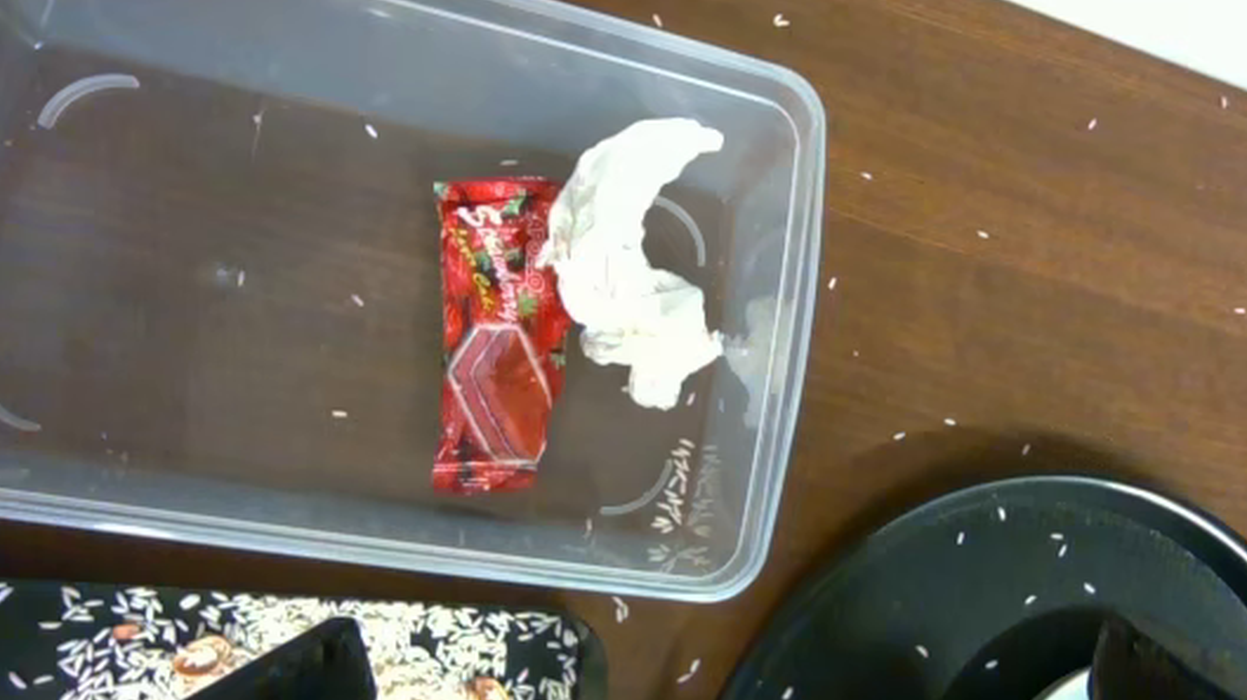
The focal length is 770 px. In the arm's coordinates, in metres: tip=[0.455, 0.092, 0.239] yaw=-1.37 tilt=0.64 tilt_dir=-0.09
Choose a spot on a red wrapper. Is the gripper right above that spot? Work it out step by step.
Red wrapper: pixel (507, 321)
Where the gripper would land: (613, 544)
Error right in the picture ≈ -0.049 m
Error up in the picture ≈ 0.093 m
Picture right, in the arm's axes = (cos(yaw), sin(yaw)) = (cos(-1.37), sin(-1.37)) = (0.199, -0.980)
Picture up, in the arm's axes = (-sin(yaw), cos(yaw)) = (0.980, 0.199)
Move = error right × picture right + error up × picture up = -0.049 × (0.199, -0.980) + 0.093 × (0.980, 0.199) = (0.081, 0.067) m
Target = tip + move = (0.455, 0.092) + (0.081, 0.067) = (0.536, 0.159) m
Length of the move = √(0.081² + 0.067²) = 0.105 m
Lined up (within 0.02 m)? 0.105 ≥ 0.02, so no
